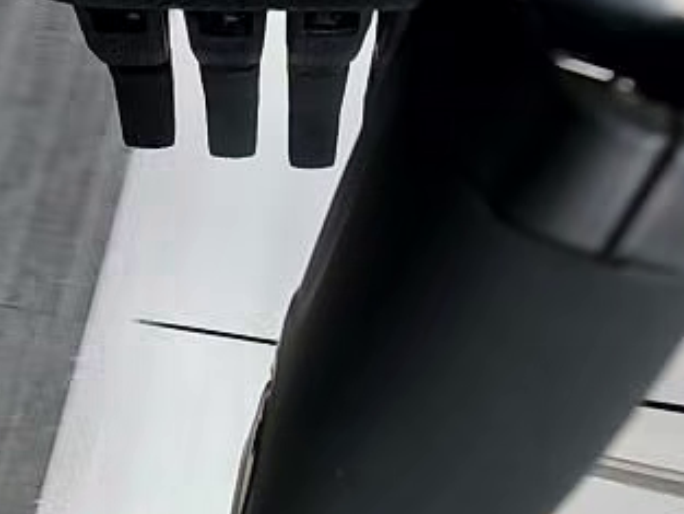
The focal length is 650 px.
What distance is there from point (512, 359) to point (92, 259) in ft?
2.319

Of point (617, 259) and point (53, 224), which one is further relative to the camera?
point (53, 224)

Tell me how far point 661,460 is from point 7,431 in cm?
58.7

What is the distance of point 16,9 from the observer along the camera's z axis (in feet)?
2.060

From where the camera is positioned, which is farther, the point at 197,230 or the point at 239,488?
the point at 197,230

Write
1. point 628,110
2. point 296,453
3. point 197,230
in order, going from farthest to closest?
point 197,230, point 296,453, point 628,110

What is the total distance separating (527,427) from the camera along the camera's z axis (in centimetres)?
5.0

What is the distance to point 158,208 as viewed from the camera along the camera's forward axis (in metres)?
0.644

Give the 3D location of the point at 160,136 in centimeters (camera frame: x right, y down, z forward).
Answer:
(-4.6, -3.1, 15.9)

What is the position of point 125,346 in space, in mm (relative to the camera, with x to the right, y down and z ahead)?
(-209, 86, 618)

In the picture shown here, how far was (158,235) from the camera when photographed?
2.068 ft

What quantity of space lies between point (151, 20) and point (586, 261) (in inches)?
4.00

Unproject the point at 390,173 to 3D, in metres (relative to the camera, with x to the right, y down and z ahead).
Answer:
(0.003, -0.005, 0.042)

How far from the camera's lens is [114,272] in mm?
673

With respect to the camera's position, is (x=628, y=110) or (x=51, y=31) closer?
(x=628, y=110)

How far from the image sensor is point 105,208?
702 millimetres

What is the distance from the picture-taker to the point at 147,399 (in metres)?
0.568

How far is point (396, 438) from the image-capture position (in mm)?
51

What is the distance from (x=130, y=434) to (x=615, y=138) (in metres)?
0.598

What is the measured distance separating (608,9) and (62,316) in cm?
70.7

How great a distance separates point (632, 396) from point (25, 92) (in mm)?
707

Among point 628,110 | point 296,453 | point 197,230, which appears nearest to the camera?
point 628,110

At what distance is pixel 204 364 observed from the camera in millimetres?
520
